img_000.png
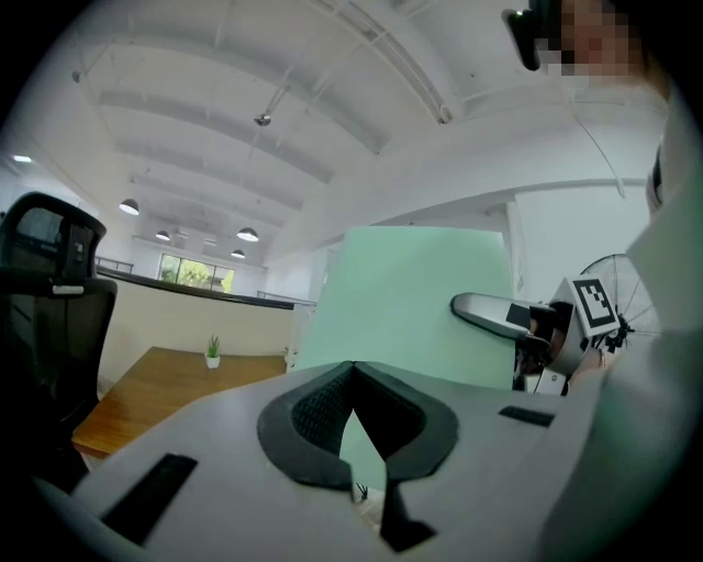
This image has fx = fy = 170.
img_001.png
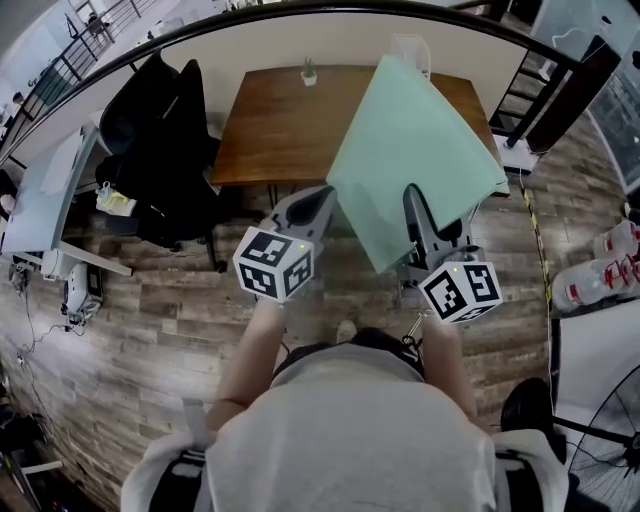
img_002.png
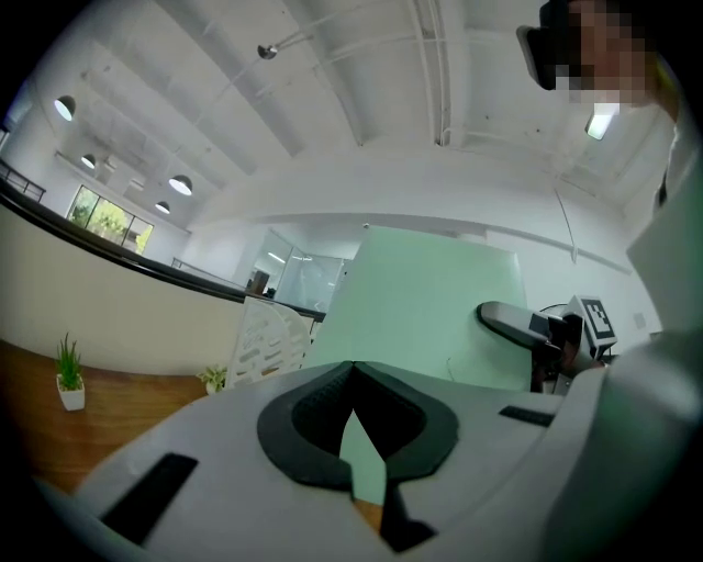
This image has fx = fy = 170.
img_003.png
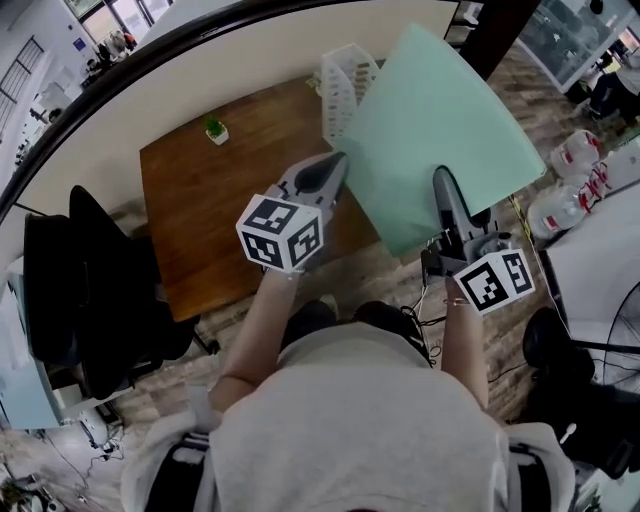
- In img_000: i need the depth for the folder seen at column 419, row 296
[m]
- 0.18 m.
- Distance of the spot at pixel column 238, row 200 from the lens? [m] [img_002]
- 2.96 m.
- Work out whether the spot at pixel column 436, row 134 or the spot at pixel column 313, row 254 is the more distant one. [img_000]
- The spot at pixel column 313, row 254.
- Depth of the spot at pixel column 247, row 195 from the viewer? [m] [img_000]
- 3.67 m.
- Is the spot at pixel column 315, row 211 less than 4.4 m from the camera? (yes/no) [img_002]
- Yes.
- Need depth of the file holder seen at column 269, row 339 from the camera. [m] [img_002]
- 0.22 m.
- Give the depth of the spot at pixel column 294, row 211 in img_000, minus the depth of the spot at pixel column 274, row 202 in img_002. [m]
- 1.95 m.
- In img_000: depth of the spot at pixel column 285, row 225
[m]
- 4.95 m.
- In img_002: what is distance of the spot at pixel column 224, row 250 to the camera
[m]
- 2.94 m.
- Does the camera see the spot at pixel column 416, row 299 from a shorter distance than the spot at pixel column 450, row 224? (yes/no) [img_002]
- Yes.
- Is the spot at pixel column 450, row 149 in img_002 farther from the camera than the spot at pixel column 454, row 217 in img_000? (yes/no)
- No.
